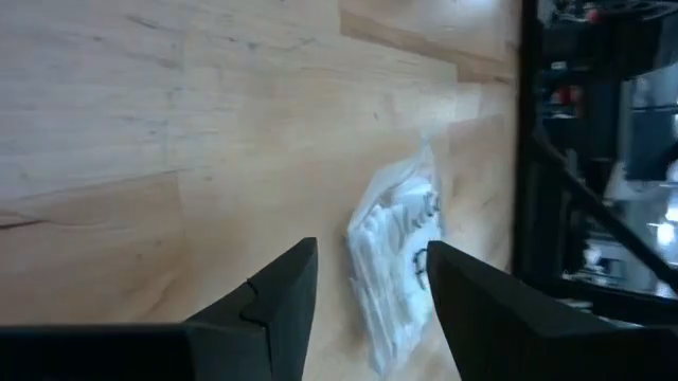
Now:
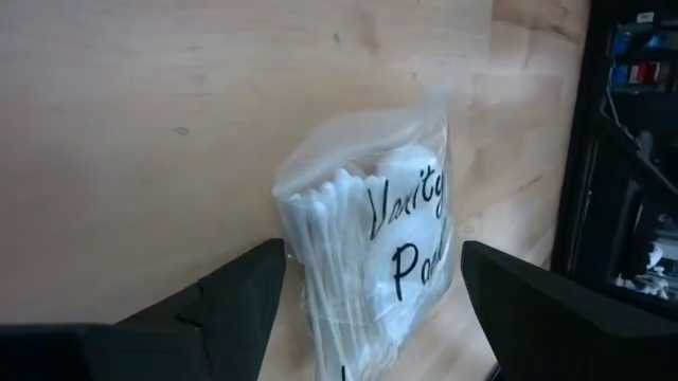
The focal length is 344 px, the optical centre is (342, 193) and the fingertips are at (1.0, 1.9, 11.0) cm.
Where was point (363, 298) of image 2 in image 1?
[397, 292]
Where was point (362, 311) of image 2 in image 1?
[397, 301]
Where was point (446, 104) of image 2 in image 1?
[435, 146]
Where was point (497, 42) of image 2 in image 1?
[461, 98]
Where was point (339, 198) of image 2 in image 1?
[380, 225]
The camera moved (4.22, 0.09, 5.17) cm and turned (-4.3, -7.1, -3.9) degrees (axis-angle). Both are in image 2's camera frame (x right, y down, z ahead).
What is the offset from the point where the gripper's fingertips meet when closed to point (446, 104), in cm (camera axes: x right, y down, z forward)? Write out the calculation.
Match in image 1: (435, 146)
Lens distortion: small
With the camera's turn undone = (435, 146) rotated by (4.3, 7.1, 3.9) degrees = (488, 125)
Shift in x = 488 - 446 = 42 px
Pixels from centre = 488 - 342 = 146 px
Depth = (focal length · move right - pixels from centre · move ahead) / shift = (344 · 4.22 - 146 · 5.17) / 42 = (1451.68 - 754.82) / 42 = 696.86 / 42 = 16.6 cm
Right of the camera = (x - centre x) · depth / focal length = (446 - 342) · 16.6 / 344 = 5.0 cm
Down from the camera = (y - centre y) · depth / focal length = (104 - 193) · 16.6 / 344 = -4.3 cm
Offset = (right, down, depth) - fingertips = (5.0, -4.3, 16.6) - (1.0, 1.9, 11.0) = (4.0, -6.2, 5.6) cm
Is that point where the fingertips would close? no
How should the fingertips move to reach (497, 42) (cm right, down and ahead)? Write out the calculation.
Match in image 1: (461, 98)
Lens distortion: small
With the camera's turn undone = (461, 98) rotated by (4.3, 7.1, 3.9) degrees = (523, 74)
Shift in y = 74 - 42 = 32 px
Pixels from centre = 74 - 193 = -119 px
Depth = (focal length · move down - pixels from centre · move ahead) / shift = (344 · 0.09 - (-119) · 5.17) / 32 = (30.96 - (-615.23)) / 32 = 646.19 / 32 = 20.2 cm
Right of the camera ≈ 9.2 cm
Down from the camera ≈ -9.0 cm
Offset = (right, down, depth) - fingertips = (9.2, -9.0, 20.2) - (1.0, 1.9, 11.0) = (8.2, -10.9, 9.2) cm
Is that point where the fingertips would close? no
